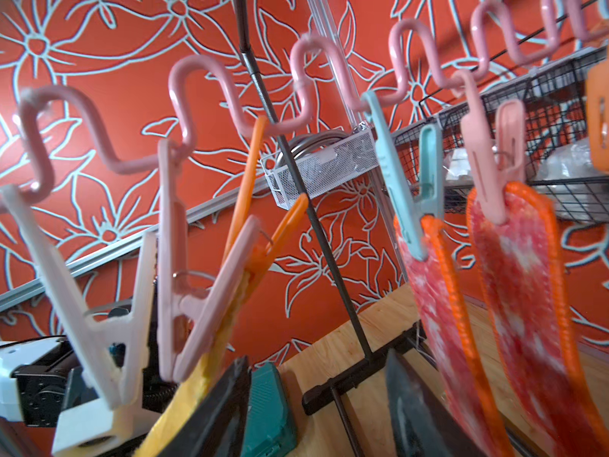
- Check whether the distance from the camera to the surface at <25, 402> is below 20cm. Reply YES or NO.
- NO
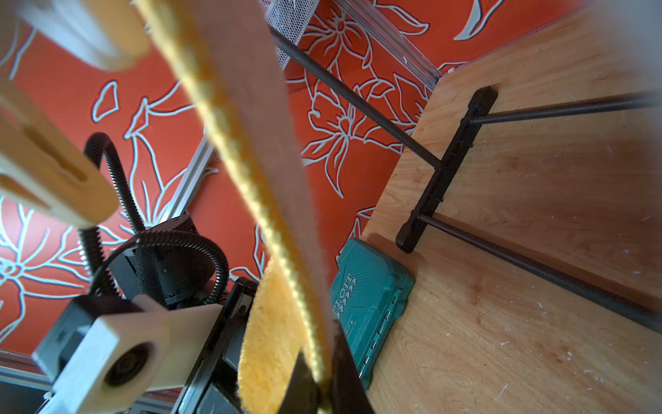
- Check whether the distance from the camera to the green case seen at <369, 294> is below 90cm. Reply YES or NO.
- YES
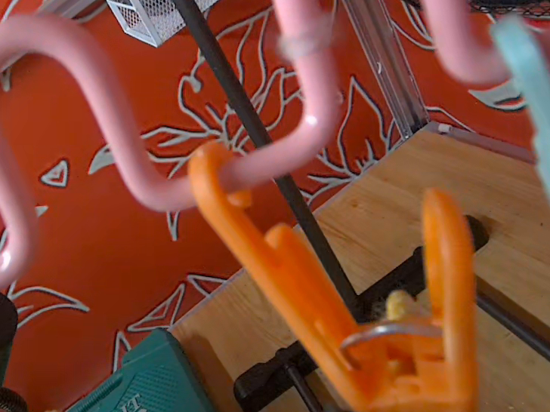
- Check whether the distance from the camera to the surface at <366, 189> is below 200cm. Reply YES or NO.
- YES
